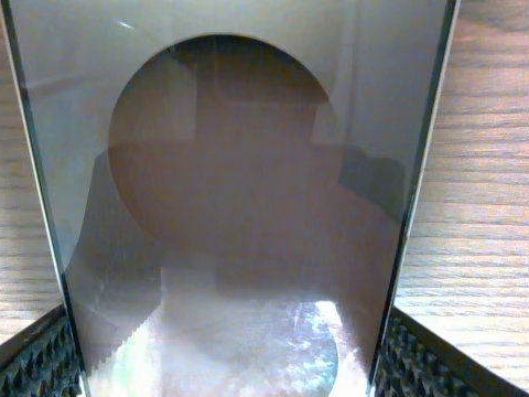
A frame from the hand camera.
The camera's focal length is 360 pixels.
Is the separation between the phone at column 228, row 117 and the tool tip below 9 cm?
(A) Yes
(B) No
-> (A) Yes
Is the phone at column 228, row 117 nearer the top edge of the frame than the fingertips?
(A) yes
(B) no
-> (A) yes
